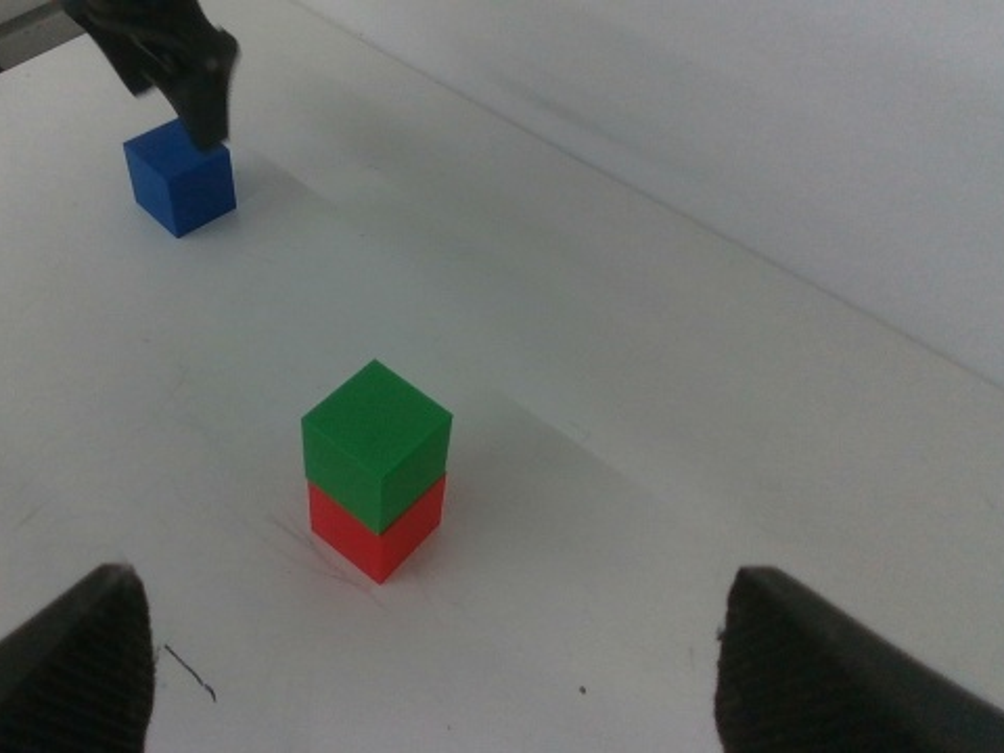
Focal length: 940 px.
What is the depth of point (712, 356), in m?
0.600
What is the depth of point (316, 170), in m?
0.686
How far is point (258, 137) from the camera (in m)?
0.708
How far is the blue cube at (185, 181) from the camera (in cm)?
61.5
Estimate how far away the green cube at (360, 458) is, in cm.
46.7
